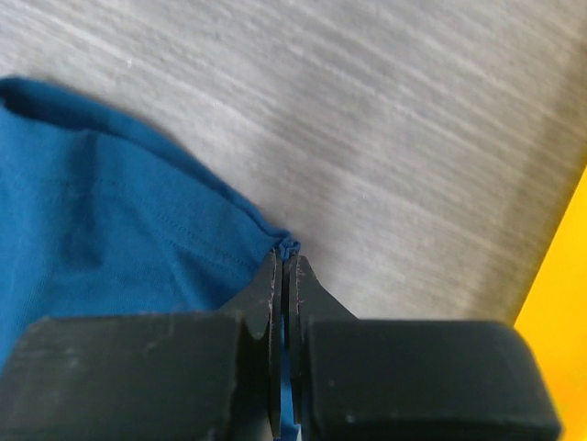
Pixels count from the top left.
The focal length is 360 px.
the point at (x=420, y=164) distance from lens = 14.6 cm
viewer distance to the point at (x=106, y=247) = 14.2 cm
range to the point at (x=552, y=57) = 13.9 cm
straight-line distance the point at (x=552, y=57) to the point at (x=106, y=247) = 19.1 cm
farther from camera (the point at (x=46, y=254) vs the point at (x=184, y=374)) = the point at (x=46, y=254)
depth to the point at (x=267, y=227) = 14.7 cm
distance from camera to the point at (x=171, y=287) = 14.7 cm
the point at (x=184, y=374) to the point at (x=267, y=227) straight line = 11.6 cm
